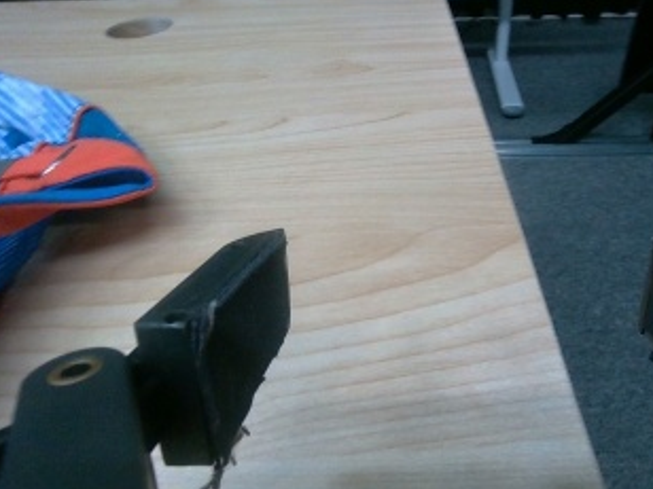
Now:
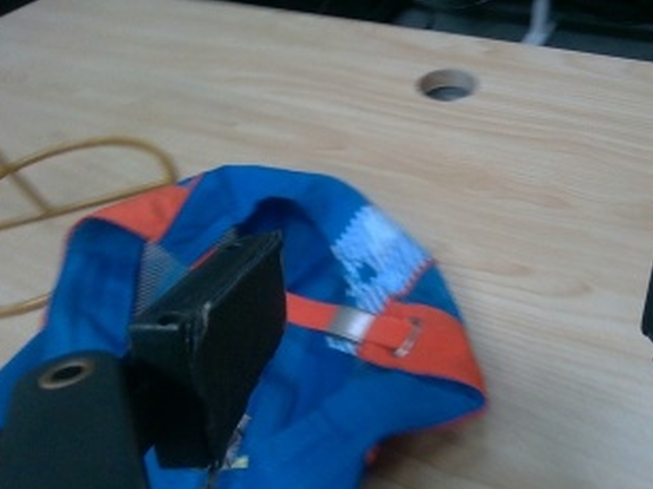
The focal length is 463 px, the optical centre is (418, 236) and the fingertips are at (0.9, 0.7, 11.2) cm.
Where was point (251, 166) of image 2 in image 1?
out of view
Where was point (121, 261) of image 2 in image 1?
out of view
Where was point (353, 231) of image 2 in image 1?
out of view
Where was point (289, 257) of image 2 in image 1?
out of view
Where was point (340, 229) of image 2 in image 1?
out of view
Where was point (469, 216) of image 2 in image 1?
[163, 103]
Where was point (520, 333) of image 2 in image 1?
[219, 162]
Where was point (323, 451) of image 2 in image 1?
out of view
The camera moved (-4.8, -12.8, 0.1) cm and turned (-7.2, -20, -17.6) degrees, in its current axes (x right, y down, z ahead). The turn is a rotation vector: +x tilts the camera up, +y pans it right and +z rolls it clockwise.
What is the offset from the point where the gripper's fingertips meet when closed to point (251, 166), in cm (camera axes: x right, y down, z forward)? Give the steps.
In image 1: out of view, so can't triangulate
Estimated depth ≈ 24.7 cm
Right of the camera = (x - centre x) · depth / focal length = (251 - 418) · 24.7 / 463 = -8.9 cm
Down from the camera = (y - centre y) · depth / focal length = (166 - 236) · 24.7 / 463 = -3.7 cm
Offset = (right, down, depth) - fingertips = (-8.9, -3.7, 24.7) - (0.9, 0.7, 11.2) = (-9.8, -4.4, 13.5) cm
Would closing now pinch that exact spot? no
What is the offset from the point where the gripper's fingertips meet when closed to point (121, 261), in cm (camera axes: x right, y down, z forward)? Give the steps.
In image 1: out of view, so can't triangulate
Estimated depth ≈ 21.9 cm
Right of the camera ≈ -14.2 cm
Down from the camera ≈ 1.2 cm
Offset = (right, down, depth) - fingertips = (-14.2, 1.2, 21.9) - (0.9, 0.7, 11.2) = (-15.1, 0.5, 10.7) cm
Would closing now pinch that exact spot? no
